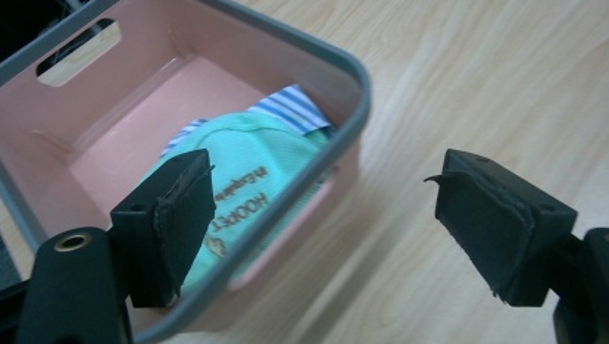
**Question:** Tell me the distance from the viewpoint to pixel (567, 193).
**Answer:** 214 mm

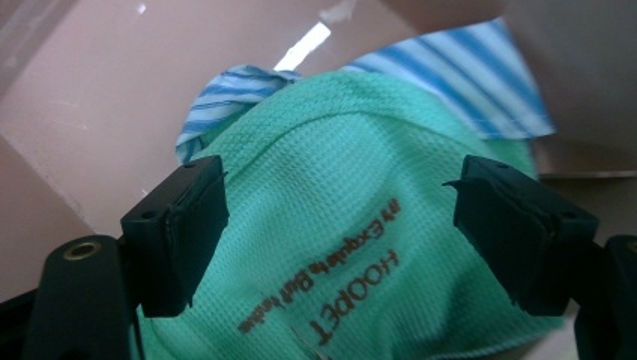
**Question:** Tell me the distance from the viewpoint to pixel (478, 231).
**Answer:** 89 mm

